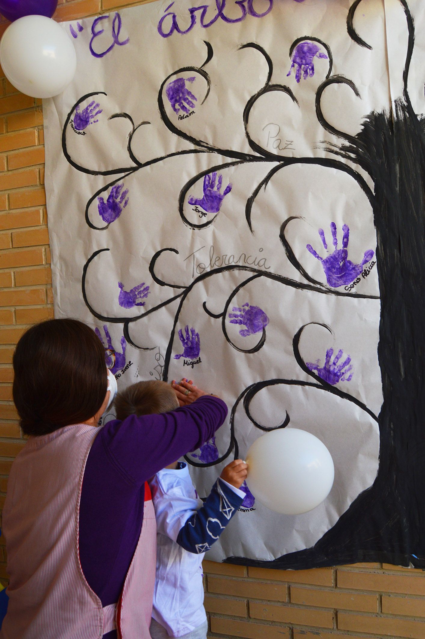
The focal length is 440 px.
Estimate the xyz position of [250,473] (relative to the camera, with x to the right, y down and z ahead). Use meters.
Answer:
(0.09, 0.37, 1.07)

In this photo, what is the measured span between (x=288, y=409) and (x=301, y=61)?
0.99 metres

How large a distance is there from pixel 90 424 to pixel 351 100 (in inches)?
42.8

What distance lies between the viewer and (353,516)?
122 centimetres

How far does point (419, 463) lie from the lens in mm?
1174

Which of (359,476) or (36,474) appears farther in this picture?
(359,476)

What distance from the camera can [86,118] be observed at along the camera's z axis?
148 cm

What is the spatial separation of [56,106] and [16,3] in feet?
1.01

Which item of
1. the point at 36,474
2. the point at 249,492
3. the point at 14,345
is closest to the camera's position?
the point at 36,474

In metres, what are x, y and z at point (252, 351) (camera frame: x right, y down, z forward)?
(0.12, 0.09, 1.31)

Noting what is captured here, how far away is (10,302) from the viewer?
1627 mm

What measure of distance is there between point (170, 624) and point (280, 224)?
42.3 inches

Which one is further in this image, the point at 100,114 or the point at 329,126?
the point at 100,114

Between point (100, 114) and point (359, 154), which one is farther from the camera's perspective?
point (100, 114)

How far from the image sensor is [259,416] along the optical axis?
4.28 ft

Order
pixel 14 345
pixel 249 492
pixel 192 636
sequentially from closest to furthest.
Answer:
pixel 192 636, pixel 249 492, pixel 14 345

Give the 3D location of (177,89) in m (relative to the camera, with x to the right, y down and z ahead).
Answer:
(-0.11, -0.71, 1.38)

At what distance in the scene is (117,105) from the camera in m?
1.45

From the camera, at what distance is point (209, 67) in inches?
52.9

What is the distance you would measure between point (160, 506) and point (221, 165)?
971 mm

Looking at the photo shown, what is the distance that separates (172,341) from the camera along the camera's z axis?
139 cm

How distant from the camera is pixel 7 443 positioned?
1.63 metres

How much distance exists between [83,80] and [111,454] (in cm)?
125
